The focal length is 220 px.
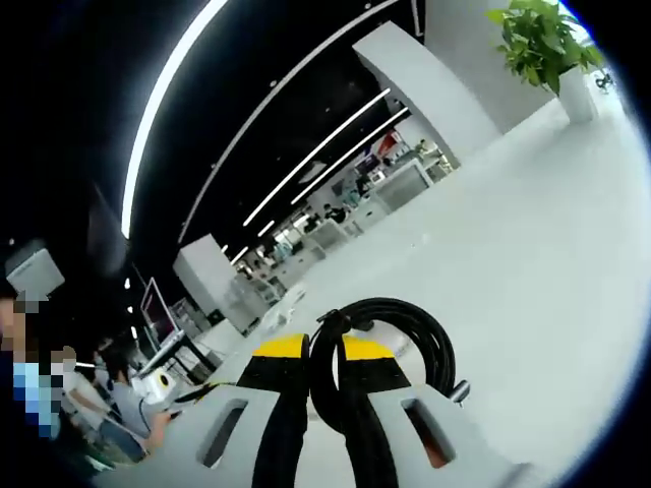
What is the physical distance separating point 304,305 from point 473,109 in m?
3.163

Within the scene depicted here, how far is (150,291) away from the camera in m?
0.689

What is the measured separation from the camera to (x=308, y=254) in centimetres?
297.9

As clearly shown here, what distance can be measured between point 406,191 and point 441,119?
5.598ft

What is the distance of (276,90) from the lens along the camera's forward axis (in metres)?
2.345

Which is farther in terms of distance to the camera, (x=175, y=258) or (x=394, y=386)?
(x=175, y=258)

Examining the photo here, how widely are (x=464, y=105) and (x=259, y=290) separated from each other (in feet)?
14.242

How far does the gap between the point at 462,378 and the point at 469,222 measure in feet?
1.175

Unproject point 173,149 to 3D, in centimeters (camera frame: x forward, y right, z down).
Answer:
(214.4, -199.9, -122.9)

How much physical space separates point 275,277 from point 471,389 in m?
3.421

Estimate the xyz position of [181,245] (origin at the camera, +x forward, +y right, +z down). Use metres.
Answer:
(4.265, -3.350, 0.068)

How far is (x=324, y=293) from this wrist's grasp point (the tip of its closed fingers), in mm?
522

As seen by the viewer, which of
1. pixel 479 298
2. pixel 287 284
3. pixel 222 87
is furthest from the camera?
pixel 287 284

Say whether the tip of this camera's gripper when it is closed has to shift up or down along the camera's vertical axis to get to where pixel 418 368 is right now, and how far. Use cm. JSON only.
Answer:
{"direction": "down", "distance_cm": 7.6}

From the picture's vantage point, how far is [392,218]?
961 mm

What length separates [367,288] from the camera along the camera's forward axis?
1.533 feet

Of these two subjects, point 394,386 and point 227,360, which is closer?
point 394,386

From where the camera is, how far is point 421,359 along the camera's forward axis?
7.56 inches

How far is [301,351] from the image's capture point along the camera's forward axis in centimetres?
9.1

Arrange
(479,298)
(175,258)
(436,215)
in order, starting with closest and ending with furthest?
(479,298)
(436,215)
(175,258)

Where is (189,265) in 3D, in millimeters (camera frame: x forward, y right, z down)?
(4152, -3025, 523)

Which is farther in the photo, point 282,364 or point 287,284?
point 287,284

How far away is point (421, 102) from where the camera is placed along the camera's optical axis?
2255 millimetres

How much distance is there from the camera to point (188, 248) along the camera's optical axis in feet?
14.235

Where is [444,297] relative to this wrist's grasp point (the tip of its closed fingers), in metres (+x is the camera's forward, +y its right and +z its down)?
(0.140, 0.159, 0.023)

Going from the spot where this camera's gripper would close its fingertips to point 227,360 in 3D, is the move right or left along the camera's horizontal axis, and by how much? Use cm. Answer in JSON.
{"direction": "left", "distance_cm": 37.3}

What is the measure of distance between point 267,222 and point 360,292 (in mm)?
5202
